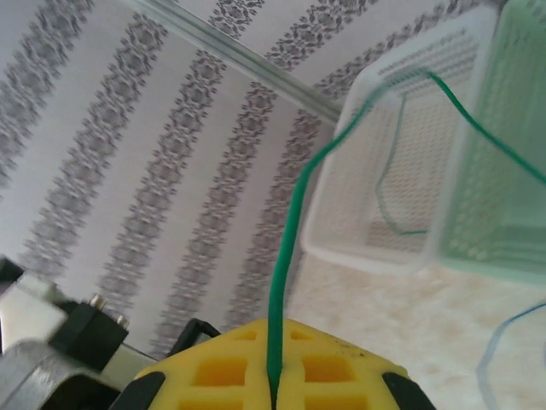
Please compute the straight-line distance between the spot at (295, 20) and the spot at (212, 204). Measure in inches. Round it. ~16 in
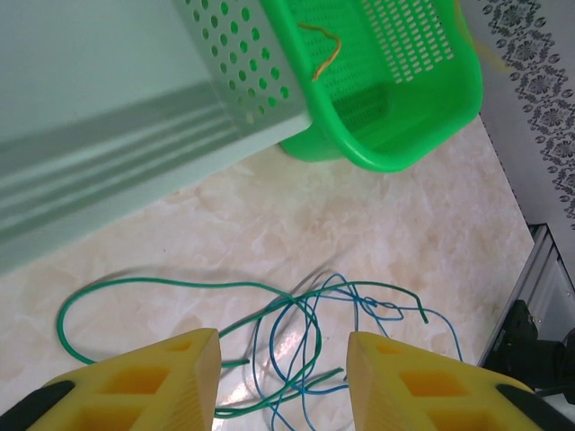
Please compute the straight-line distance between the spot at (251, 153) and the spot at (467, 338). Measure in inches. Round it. ~16 in
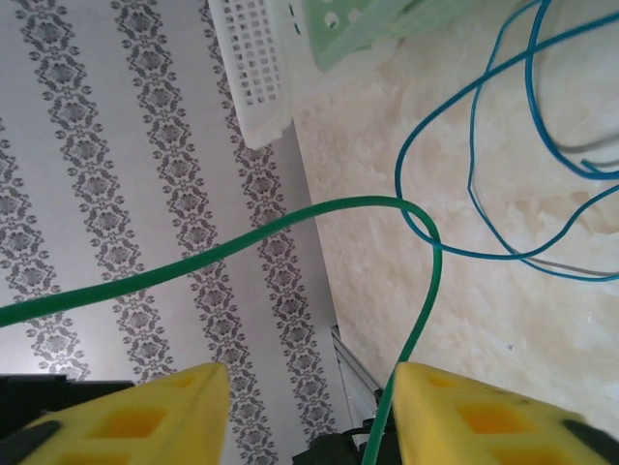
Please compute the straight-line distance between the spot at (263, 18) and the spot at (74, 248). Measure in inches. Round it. ~19 in
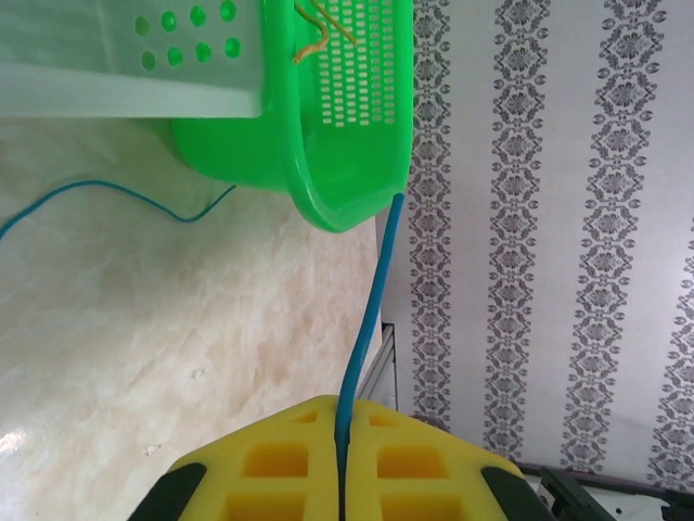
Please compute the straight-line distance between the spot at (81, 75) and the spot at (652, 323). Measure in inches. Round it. ~31 in
